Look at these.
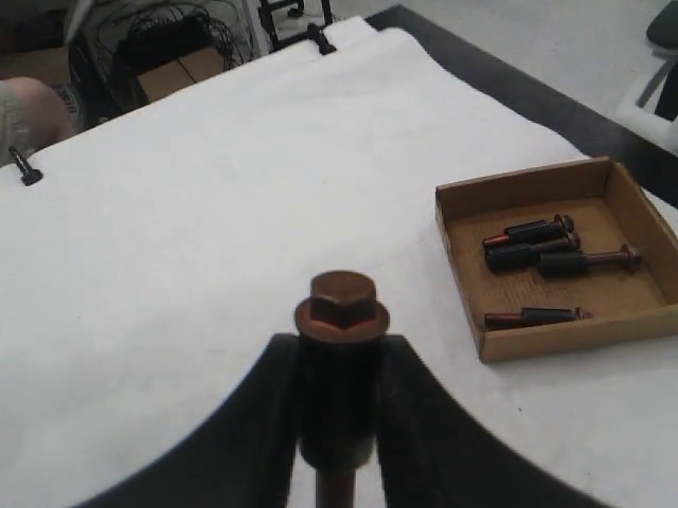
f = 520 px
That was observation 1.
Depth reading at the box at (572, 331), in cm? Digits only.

34.8

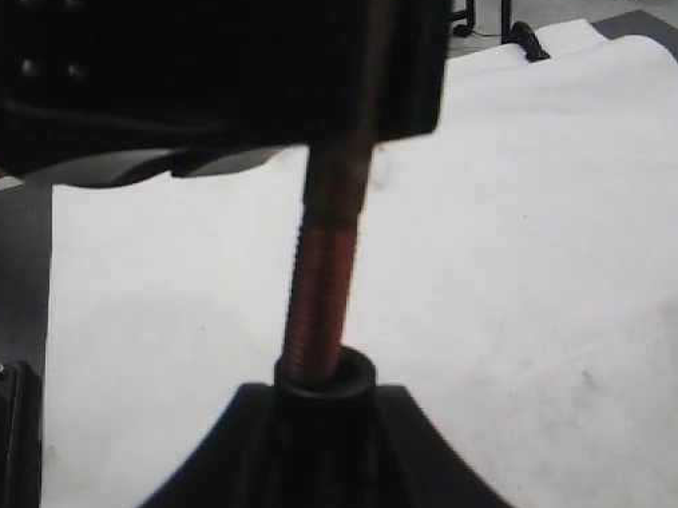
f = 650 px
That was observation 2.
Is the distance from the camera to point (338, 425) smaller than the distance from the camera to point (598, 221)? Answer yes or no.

yes

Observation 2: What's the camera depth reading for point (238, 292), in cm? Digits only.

49.7

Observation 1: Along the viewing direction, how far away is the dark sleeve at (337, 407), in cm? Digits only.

10.8

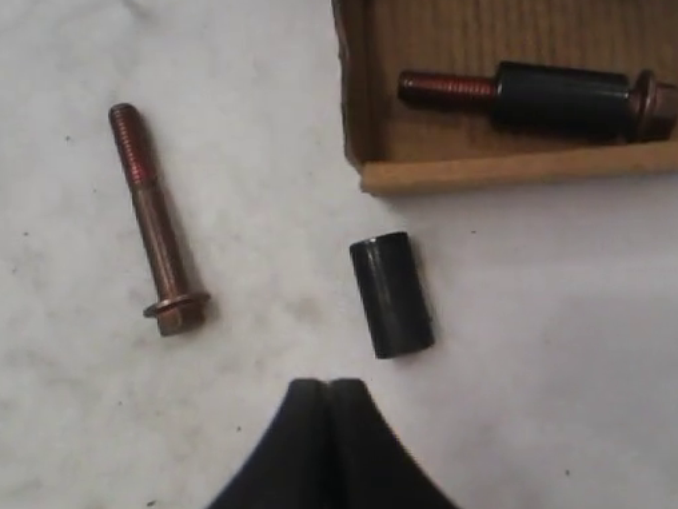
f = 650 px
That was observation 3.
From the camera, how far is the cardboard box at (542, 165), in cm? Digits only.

15.4

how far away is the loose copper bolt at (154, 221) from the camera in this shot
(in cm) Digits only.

19.7

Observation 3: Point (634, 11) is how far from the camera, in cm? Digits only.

19.0

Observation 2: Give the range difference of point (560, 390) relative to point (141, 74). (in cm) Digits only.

29.0

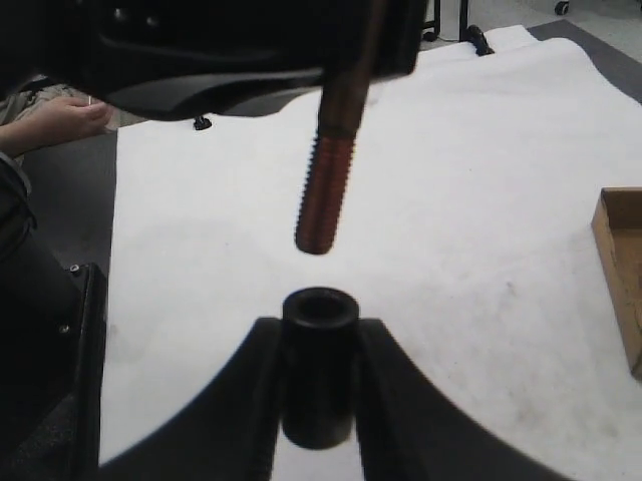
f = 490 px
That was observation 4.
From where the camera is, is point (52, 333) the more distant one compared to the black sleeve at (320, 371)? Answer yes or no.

yes

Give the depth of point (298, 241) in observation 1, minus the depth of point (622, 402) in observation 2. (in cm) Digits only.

10.3

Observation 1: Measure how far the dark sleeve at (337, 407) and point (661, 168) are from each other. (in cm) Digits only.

48.9

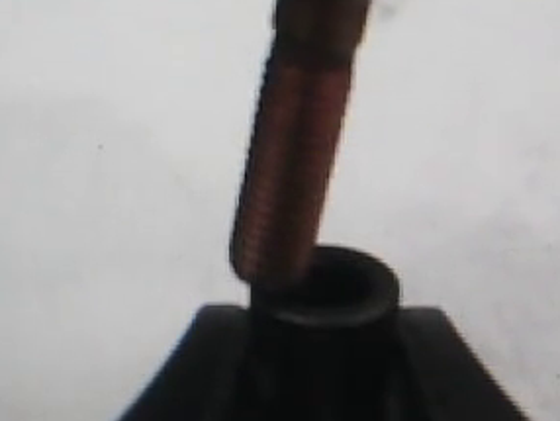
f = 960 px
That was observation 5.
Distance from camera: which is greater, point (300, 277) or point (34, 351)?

point (34, 351)

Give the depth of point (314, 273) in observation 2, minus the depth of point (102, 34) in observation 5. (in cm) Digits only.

-43.0

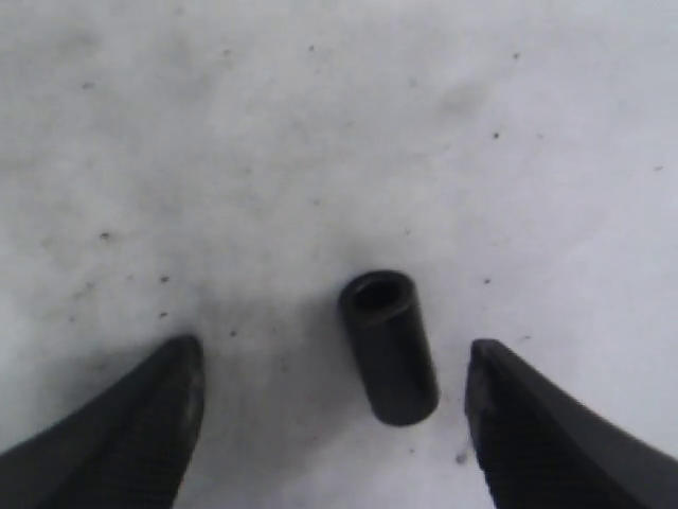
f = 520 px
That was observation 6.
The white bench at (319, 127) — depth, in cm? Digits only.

10.4

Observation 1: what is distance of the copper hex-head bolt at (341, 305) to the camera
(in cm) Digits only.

10.5

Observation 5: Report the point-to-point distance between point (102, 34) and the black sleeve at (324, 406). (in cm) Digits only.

44.8

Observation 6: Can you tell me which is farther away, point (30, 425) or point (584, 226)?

point (584, 226)

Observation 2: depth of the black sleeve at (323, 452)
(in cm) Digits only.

10.7

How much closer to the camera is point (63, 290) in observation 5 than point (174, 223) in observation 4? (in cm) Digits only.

9.5

